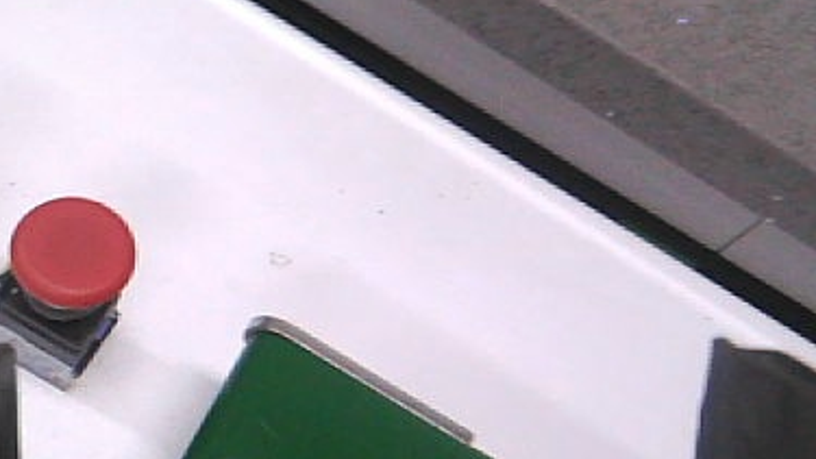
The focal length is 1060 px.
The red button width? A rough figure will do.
Roughly 36 millimetres
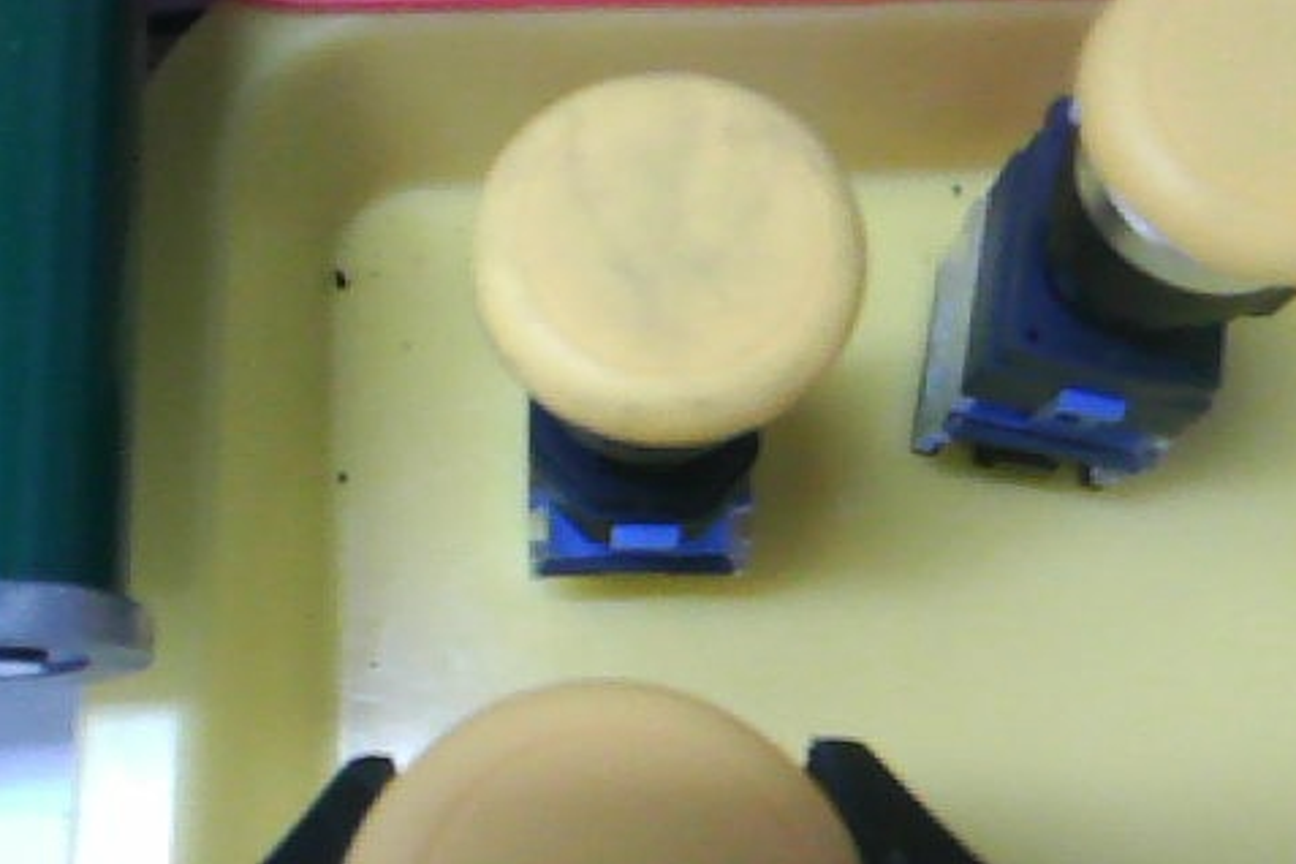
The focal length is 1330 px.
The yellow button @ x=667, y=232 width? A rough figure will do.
Roughly 36 millimetres
